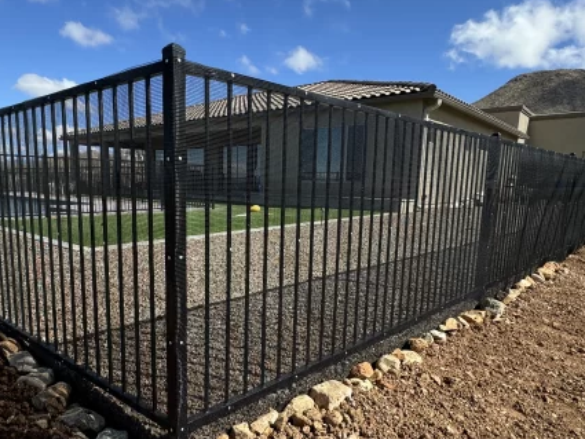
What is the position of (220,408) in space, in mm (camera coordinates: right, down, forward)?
(-375, 965, 2184)

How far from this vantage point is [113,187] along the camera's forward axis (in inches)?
87.2

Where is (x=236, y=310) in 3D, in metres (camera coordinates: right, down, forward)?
(-0.52, 0.81, 3.85)

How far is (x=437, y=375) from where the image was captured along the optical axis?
340 cm

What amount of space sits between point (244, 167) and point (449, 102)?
1198cm

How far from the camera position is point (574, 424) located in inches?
120

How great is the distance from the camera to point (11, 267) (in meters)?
3.09

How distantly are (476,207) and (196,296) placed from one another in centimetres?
295

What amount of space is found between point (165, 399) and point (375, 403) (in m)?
1.36

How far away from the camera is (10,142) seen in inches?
115

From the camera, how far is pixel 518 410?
312 centimetres

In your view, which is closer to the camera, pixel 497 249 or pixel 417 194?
pixel 417 194

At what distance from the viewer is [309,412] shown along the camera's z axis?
259 centimetres

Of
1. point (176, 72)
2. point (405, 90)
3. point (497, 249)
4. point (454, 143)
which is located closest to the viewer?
point (176, 72)

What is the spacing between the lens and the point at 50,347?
2757 millimetres

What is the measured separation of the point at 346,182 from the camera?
3.07 m

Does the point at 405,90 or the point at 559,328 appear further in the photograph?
the point at 405,90

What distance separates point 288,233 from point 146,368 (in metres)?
5.13

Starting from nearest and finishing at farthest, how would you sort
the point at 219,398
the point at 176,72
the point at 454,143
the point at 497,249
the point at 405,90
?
the point at 176,72
the point at 219,398
the point at 454,143
the point at 497,249
the point at 405,90

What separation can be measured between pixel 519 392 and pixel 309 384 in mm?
1615

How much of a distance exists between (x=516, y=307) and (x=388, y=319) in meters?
2.30

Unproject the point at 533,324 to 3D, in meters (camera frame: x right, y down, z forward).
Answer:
(2.38, 1.08, 4.81)

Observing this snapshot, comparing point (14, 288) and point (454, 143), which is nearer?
point (14, 288)
